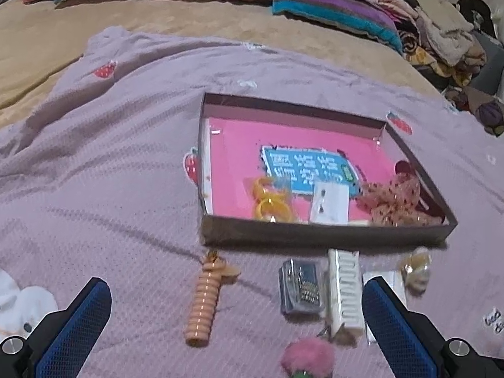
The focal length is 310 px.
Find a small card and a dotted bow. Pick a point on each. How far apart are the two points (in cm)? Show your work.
Small card: at (330, 204), depth ≈ 32.0 cm
Dotted bow: at (394, 198), depth ≈ 33.0 cm
Offset across the image ≈ 8.5 cm
Depth offset = 33.0 - 32.0 = 1.0 cm
Distance = √(offset across the image² + depth offset²) = √(8.5² + 1.0²) = 8.6 cm
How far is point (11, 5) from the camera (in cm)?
95.9
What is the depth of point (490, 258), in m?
0.319
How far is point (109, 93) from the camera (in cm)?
41.5
